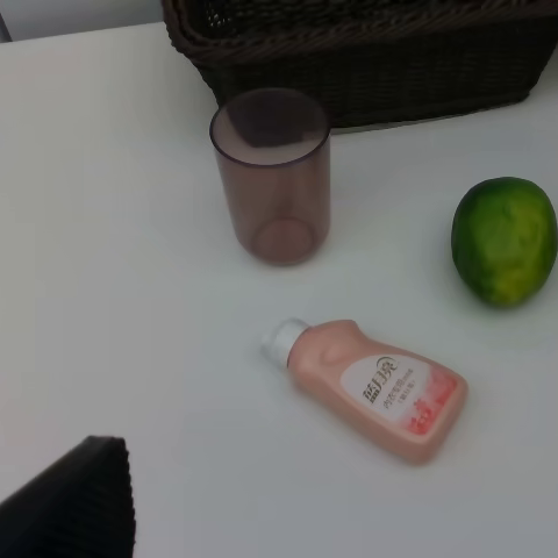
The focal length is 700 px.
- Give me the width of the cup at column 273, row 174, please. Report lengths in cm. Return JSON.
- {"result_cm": 6.3}
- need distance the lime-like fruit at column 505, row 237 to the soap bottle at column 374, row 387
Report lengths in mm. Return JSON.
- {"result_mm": 117}
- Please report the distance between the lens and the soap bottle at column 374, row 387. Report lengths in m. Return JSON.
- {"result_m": 0.376}
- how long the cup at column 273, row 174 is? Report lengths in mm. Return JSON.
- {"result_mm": 109}
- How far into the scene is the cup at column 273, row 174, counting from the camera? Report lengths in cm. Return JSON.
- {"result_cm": 38.8}
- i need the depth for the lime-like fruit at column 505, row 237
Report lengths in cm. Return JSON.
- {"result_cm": 40.8}
